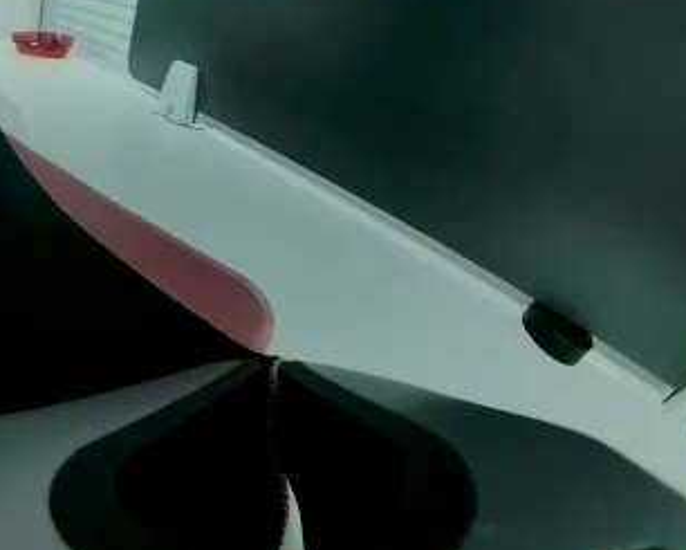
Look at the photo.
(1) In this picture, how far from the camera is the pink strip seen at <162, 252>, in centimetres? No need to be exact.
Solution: 15 cm
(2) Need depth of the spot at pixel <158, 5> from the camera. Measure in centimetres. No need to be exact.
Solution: 23 cm
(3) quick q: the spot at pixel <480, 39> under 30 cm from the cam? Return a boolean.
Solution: True
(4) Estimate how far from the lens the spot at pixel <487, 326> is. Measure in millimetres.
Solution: 227 mm
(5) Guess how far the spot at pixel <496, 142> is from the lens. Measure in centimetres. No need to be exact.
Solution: 20 cm
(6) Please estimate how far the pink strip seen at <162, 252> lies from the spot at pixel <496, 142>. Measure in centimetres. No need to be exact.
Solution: 21 cm
